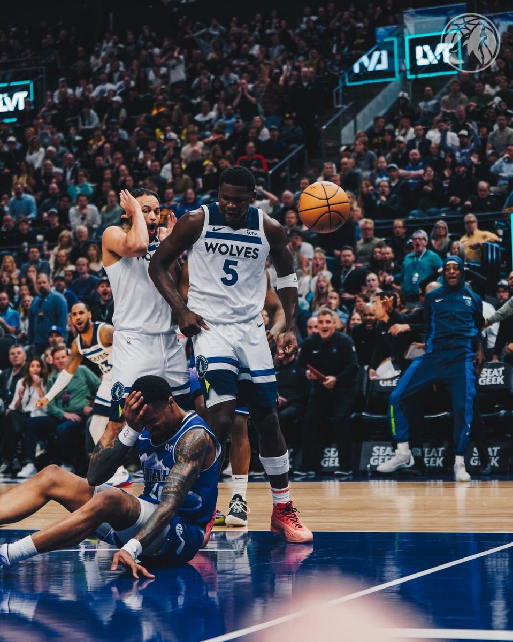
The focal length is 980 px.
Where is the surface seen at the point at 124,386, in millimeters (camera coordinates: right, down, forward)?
(-873, 431, 6492)

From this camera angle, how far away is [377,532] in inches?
236

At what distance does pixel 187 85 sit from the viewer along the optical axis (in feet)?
70.5

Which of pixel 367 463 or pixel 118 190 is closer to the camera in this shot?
pixel 367 463

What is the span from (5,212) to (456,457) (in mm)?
12303

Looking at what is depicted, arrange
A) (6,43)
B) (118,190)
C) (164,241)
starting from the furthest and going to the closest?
(6,43) > (118,190) > (164,241)

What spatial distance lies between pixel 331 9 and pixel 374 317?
1163 centimetres

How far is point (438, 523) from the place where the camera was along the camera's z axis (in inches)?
248

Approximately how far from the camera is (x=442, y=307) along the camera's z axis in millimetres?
10281

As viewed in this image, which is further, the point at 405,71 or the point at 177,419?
the point at 405,71

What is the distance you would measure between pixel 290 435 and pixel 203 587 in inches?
285

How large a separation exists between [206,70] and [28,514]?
56.9 ft

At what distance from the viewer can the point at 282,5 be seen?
23.6 m

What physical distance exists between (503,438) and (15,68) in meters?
18.4

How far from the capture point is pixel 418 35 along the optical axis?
17.8m

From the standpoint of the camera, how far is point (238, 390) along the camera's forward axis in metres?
6.00

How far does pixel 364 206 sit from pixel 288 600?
446 inches

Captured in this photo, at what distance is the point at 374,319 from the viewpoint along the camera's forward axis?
11578 mm

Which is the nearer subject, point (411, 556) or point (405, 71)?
point (411, 556)

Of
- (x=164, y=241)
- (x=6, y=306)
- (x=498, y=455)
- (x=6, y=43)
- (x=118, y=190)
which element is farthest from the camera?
(x=6, y=43)

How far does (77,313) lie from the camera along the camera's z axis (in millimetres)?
10344

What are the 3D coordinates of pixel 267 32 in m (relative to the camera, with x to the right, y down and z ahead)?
(0.24, -6.42, 21.77)

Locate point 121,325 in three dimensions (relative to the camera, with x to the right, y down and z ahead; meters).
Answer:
(-0.93, 0.03, 6.71)
